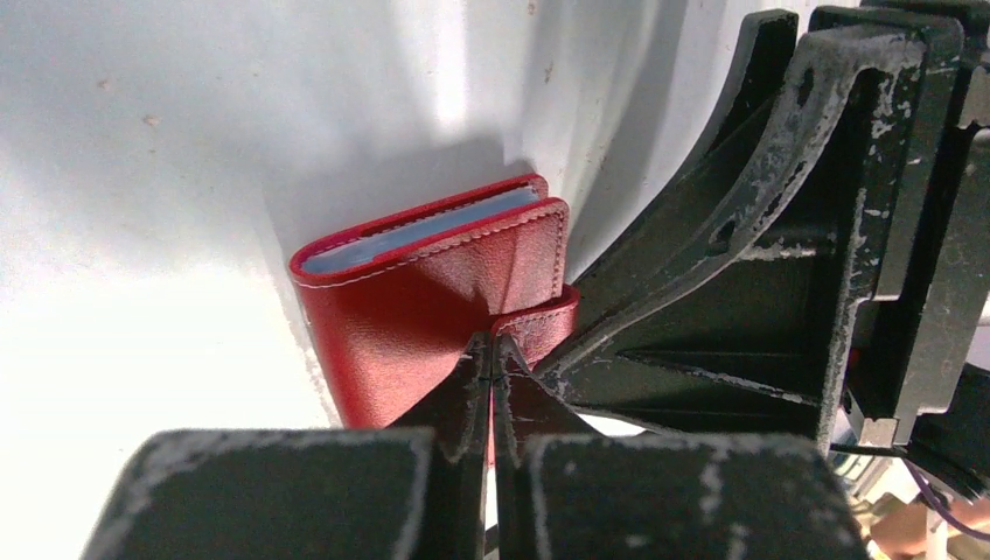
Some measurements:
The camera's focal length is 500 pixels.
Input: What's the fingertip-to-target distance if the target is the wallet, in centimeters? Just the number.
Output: 2.9
